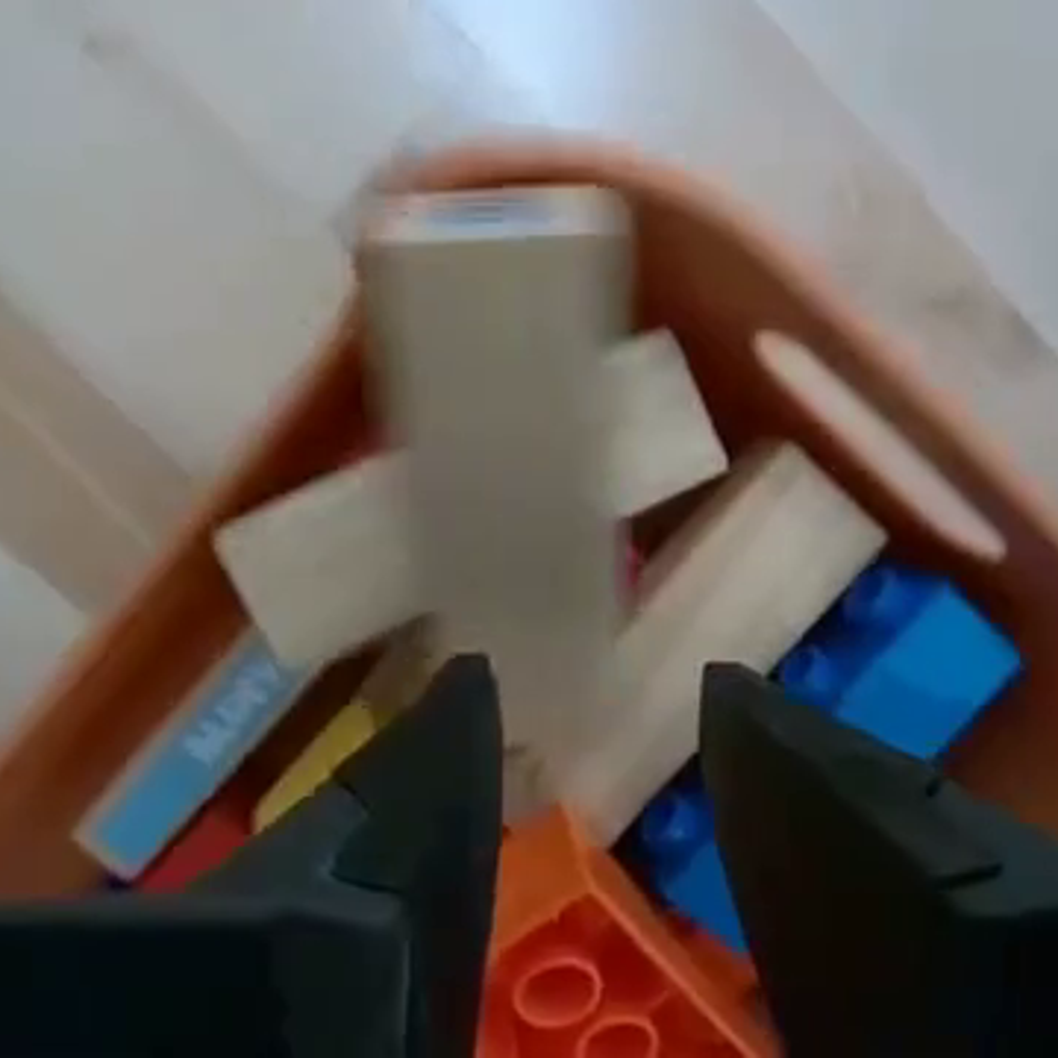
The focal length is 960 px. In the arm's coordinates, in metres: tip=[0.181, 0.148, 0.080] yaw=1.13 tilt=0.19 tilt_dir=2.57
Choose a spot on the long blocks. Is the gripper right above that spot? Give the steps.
Long blocks: at (745, 612)
Spot straight below the gripper: (587, 631)
Error right in the image ~ 0.025 m
Error up in the image ~ 0.000 m
Image right, in the arm's axes = (cos(yaw), sin(yaw)) = (cos(1.13), sin(1.13)) = (0.427, 0.904)
Image up, in the arm's axes = (-sin(yaw), cos(yaw)) = (-0.904, 0.427)
Move = error right * image right + error up * image up = 0.025 * (0.427, 0.904) + 0.000 * (-0.904, 0.427) = (0.011, 0.023) m
New position = tip + move = (0.181, 0.148) + (0.011, 0.023) = (0.192, 0.171) m
Distance to move = sqrt(0.011**2 + 0.023**2) = 0.025 m
Lined up (within 0.02 m)? 0.025 >= 0.02, so no
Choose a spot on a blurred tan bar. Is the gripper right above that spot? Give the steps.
Blurred tan bar: at (501, 412)
Spot straight below the gripper: (587, 631)
Error right in the image ~ -0.012 m
Error up in the image ~ 0.031 m
Image right, in the arm's axes = (cos(yaw), sin(yaw)) = (cos(1.13), sin(1.13)) = (0.427, 0.904)
Image up, in the arm's axes = (-sin(yaw), cos(yaw)) = (-0.904, 0.427)
Move = error right * image right + error up * image up = -0.012 * (0.427, 0.904) + 0.031 * (-0.904, 0.427) = (-0.033, 0.002) m
New position = tip + move = (0.181, 0.148) + (-0.033, 0.002) = (0.148, 0.150) m
Distance to move = sqrt((-0.033)**2 + 0.002**2) = 0.033 m
Lined up (within 0.02 m)? 0.033 >= 0.02, so no
